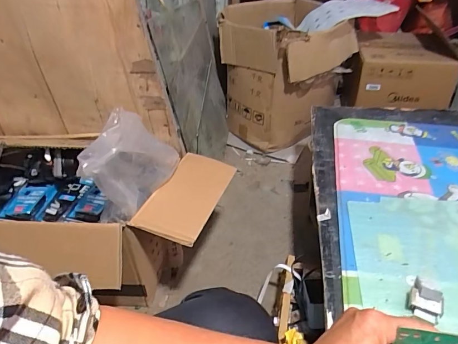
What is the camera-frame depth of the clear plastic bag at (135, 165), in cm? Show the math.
Edge pixels: (169, 145), (101, 219)
Real size across the line of sight: about 19.8 cm
Size in pixels = sqrt((169 - 101)^2 + (219 - 145)^2) = 100 px
Focal length: about 340 px
Depth = focal length * real size / size in pixels = 340 * 19.8 / 100 = 67.3 cm
